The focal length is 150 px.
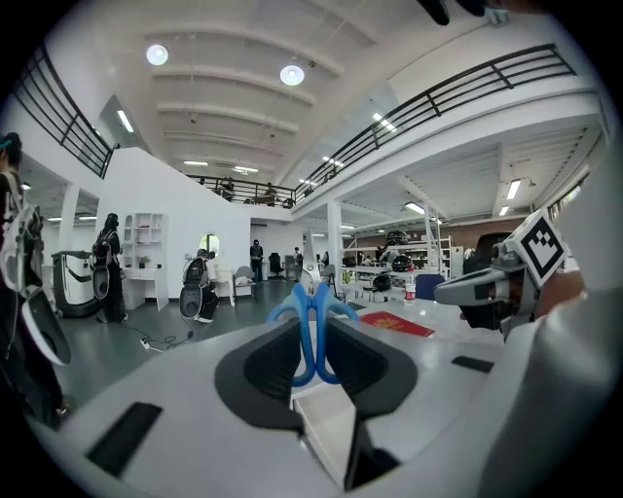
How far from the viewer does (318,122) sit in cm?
367.0

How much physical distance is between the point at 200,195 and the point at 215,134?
3549 millimetres

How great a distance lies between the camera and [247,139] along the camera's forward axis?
183.72 inches

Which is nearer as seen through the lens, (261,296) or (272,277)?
(261,296)

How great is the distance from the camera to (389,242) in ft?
7.363

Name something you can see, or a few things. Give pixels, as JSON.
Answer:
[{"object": "scissors", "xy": [316, 299]}]

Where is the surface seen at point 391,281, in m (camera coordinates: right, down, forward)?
(1.594, 0.659, 2.665)

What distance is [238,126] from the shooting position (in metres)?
4.036

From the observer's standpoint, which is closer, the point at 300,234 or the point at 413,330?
the point at 413,330

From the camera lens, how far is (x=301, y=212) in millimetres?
4762

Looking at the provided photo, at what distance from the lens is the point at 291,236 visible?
5745 mm

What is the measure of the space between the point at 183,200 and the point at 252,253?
2.668 m

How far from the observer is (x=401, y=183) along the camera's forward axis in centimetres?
251.0

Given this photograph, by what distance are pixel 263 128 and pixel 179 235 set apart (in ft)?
15.149

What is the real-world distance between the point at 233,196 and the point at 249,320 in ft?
13.264

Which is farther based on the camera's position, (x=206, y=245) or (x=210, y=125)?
(x=210, y=125)

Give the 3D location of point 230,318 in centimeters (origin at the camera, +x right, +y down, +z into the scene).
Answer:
(-132.5, 115.1, 209.7)

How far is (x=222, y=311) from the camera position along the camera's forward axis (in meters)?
2.301
